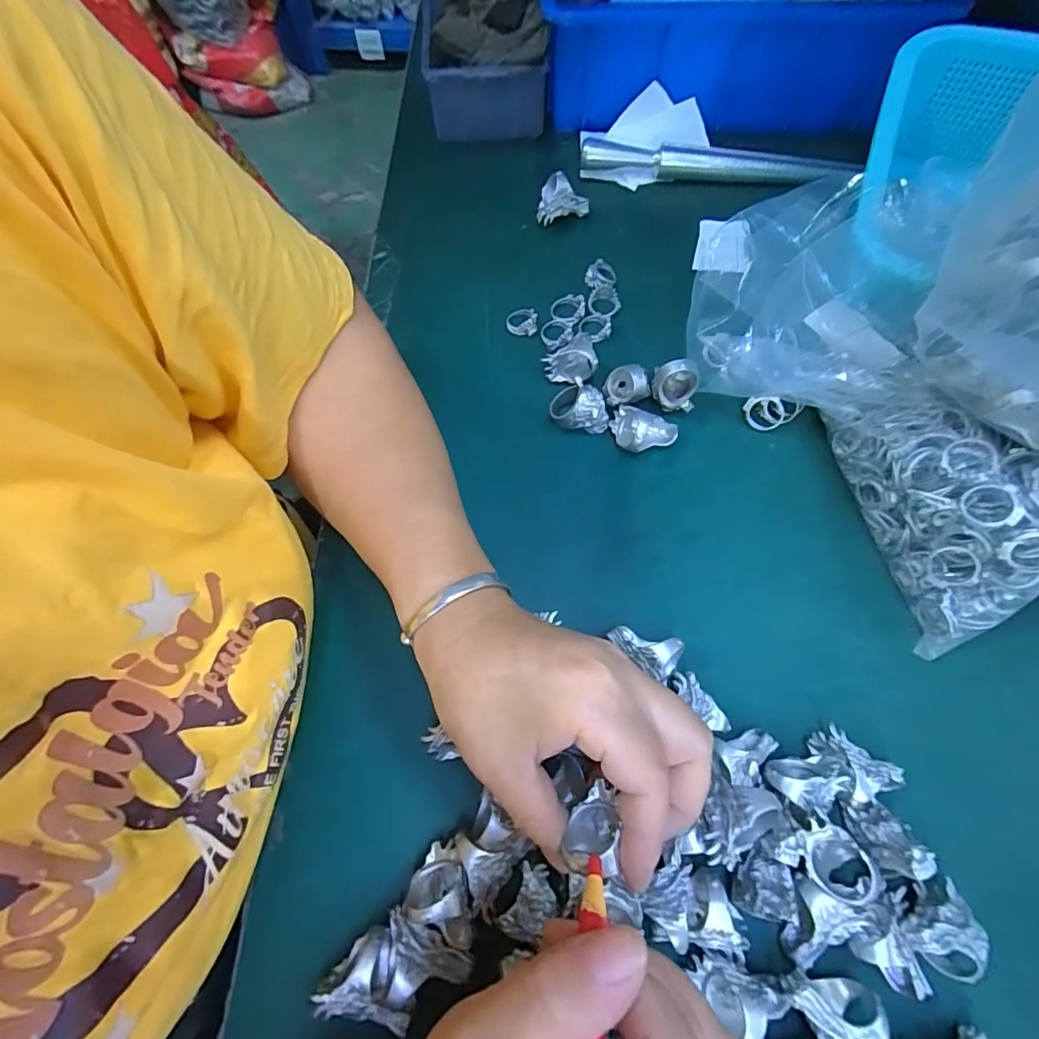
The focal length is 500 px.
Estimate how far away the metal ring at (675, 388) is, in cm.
30.8
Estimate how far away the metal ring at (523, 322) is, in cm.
34.7
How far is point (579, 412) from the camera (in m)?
0.298
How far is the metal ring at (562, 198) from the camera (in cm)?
36.9
